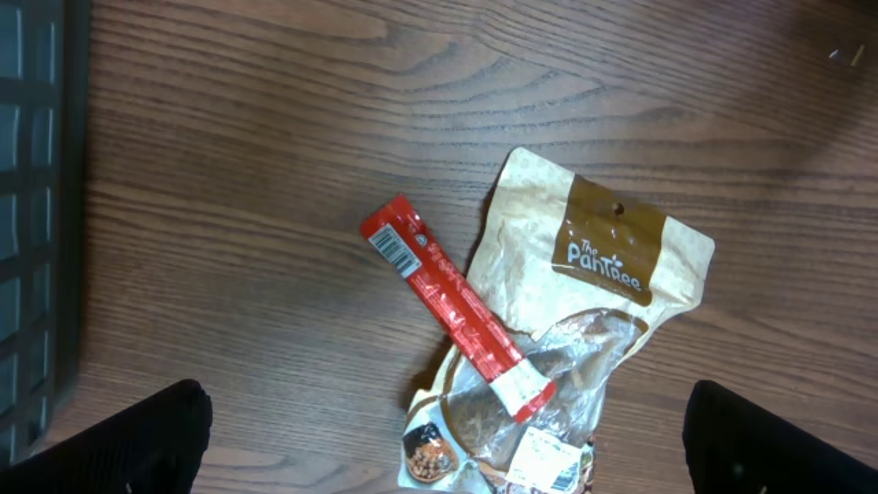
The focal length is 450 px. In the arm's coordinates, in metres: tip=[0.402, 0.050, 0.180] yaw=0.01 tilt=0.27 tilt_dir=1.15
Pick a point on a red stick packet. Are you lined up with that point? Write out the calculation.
Red stick packet: at (394, 231)
Where the gripper would land: (405, 241)
Offset right in the picture ≈ -0.006 m
Offset up in the picture ≈ 0.007 m
Picture right, in the arm's axes = (cos(yaw), sin(yaw)) = (cos(0.01), sin(0.01)) = (1.000, 0.010)
Picture up, in the arm's axes = (-sin(yaw), cos(yaw)) = (-0.010, 1.000)
Move = offset right · picture right + offset up · picture up = -0.006 · (1.000, 0.010) + 0.007 · (-0.010, 1.000) = (-0.006, 0.007) m
Goal = tip + move = (0.402, 0.050) + (-0.006, 0.007) = (0.396, 0.057) m
Distance to move = √((-0.006)² + 0.007²) = 0.009 m
Lined up (within 0.02 m)? 0.009 < 0.02, so yes
